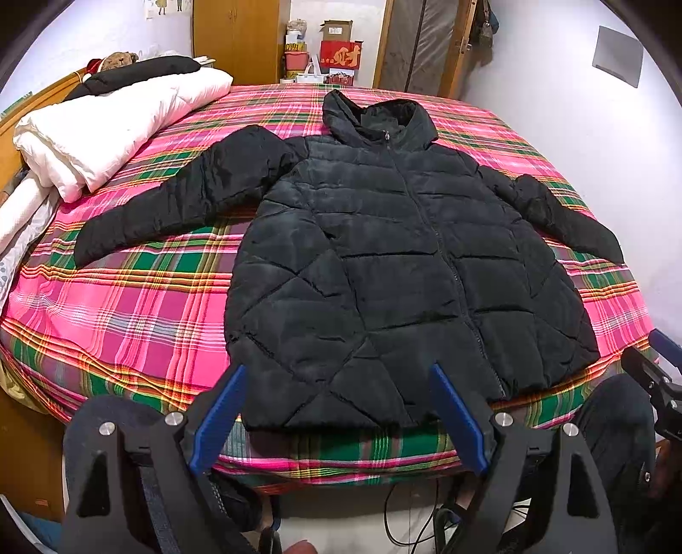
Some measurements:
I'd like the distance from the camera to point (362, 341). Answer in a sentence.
The camera depth at point (362, 341) is 0.240 meters.

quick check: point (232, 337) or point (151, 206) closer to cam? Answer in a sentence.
Of point (232, 337) and point (151, 206), the lower depth value goes to point (232, 337).

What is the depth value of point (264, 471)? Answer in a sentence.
Point (264, 471) lies at roughly 0.195 meters from the camera.

